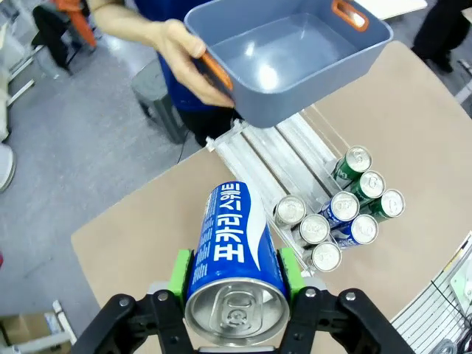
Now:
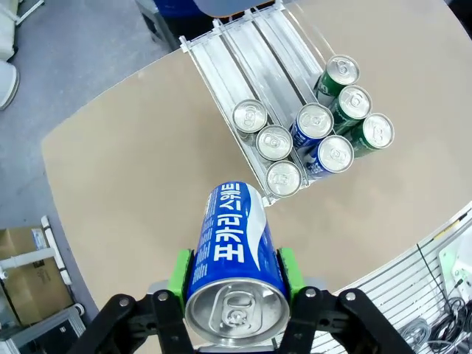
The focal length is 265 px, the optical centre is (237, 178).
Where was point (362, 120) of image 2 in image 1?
[380, 197]
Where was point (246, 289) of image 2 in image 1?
moved
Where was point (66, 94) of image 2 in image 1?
[67, 180]
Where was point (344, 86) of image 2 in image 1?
[362, 173]
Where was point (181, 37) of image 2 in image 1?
[207, 137]
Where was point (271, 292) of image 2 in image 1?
moved
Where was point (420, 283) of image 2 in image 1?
[439, 310]
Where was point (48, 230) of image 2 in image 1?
[61, 314]
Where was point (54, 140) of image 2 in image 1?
[88, 238]
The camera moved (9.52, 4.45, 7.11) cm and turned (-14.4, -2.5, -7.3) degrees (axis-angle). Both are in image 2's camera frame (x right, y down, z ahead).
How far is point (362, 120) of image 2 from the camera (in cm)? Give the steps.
In image 1: (380, 197)
Lens distortion: too large to triangulate
Depth ≈ 35.0 cm
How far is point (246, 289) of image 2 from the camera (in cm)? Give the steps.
In image 1: it moved, so can't triangulate
Depth ≈ 10.8 cm
